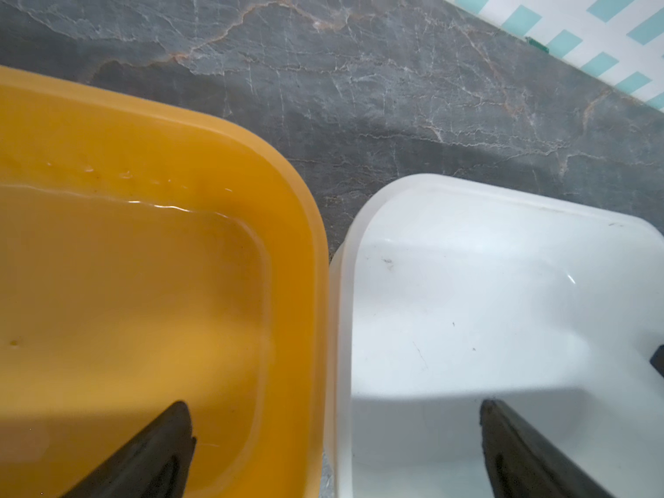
To get the tool pointing straight at the yellow tub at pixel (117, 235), which way do I go and by how much? Left by 0.106 metres, up by 0.030 metres.
How far does the TCP still need to travel forward to reach the level of the yellow tub? 0.071 metres.
